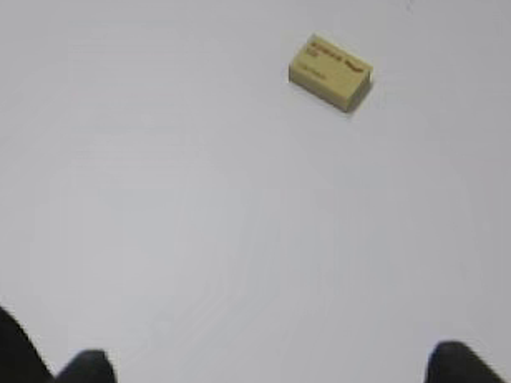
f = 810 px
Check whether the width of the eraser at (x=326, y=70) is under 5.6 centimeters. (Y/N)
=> Y
